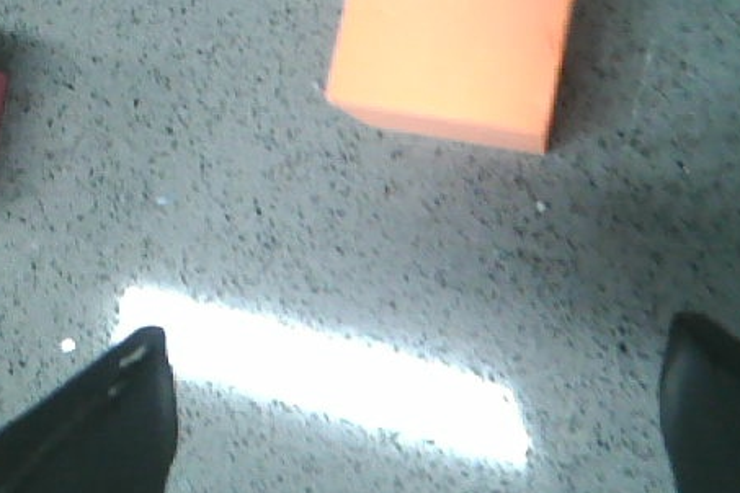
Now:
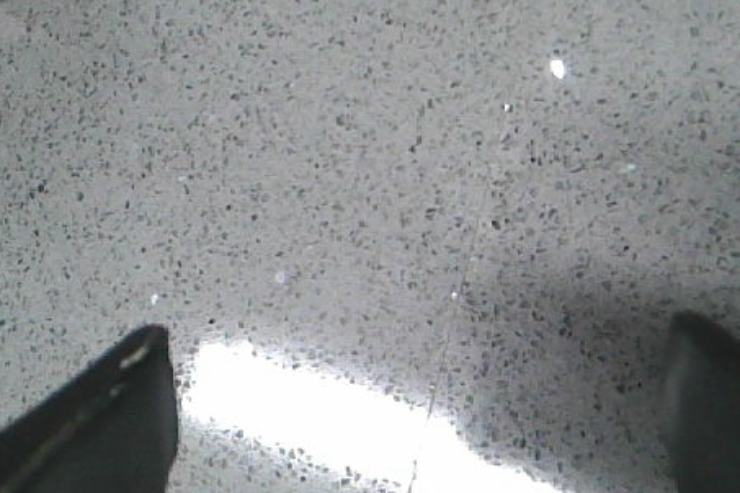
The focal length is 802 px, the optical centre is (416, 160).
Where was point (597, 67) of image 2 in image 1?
hidden
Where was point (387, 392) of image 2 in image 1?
out of view
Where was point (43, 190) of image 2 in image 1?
hidden
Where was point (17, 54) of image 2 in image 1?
[23, 299]
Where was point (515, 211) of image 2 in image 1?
out of view
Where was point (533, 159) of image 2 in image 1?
[604, 449]
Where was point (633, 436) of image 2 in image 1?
out of view
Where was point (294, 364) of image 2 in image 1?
out of view
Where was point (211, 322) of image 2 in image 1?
out of view
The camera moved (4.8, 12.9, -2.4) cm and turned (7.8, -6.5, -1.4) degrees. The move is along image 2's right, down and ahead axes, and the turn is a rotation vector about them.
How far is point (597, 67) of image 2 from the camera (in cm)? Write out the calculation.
In image 1: hidden, so can't triangulate
Estimated depth ≈ 26.3 cm
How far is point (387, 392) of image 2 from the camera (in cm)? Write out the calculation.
In image 1: out of view, so can't triangulate
Estimated depth ≈ 25.6 cm
